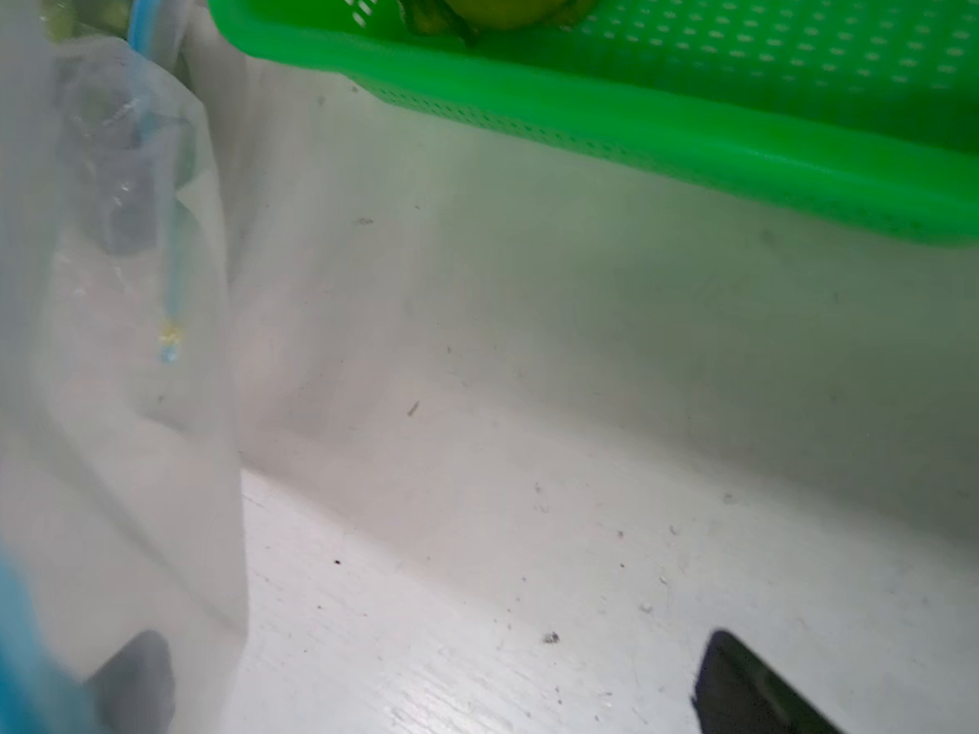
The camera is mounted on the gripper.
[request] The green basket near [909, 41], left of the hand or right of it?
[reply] Right, judging by the image.
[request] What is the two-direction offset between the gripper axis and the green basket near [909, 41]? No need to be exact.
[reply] It's 0.18 m to the right and 0.09 m up.
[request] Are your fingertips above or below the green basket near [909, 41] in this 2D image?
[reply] The fingertips appear below the green basket near [909, 41] in the 2D image.
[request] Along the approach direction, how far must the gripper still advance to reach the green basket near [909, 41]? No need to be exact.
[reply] Looks like 0.18 m.
